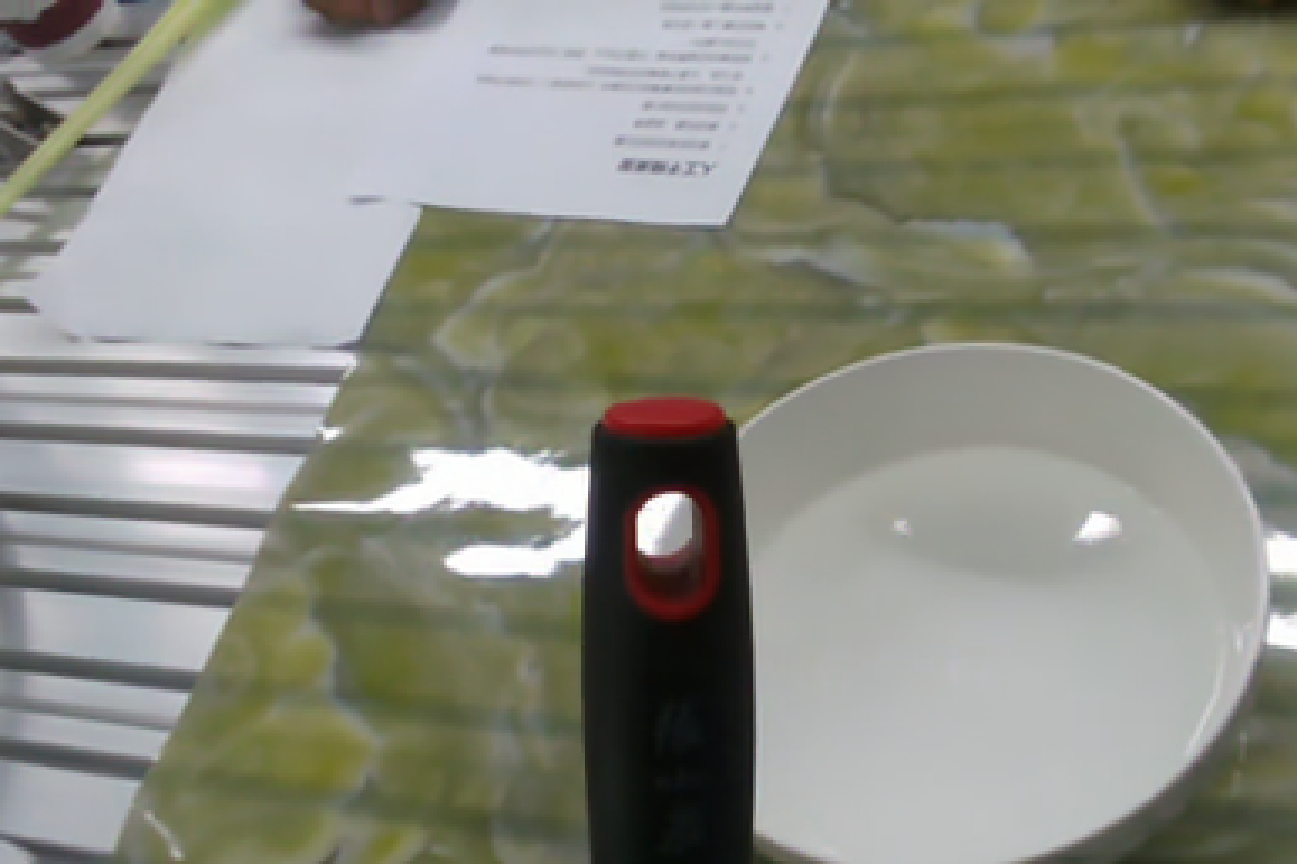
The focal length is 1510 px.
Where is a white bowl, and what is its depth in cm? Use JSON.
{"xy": [1009, 556], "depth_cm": 50.8}
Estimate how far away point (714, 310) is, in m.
0.647
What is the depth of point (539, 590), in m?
0.597
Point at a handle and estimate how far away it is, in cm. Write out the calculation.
Position in the image: (666, 603)
Opposite edges: (587, 733), (755, 730)
Size in pixels = sqrt((755 - 587)^2 + (733 - 730)^2) = 168 px
Real size: about 1.9 cm
Distance = focal length * real size / size in pixels = 1510 * 1.9 / 168 = 17.1 cm
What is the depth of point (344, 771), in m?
0.579
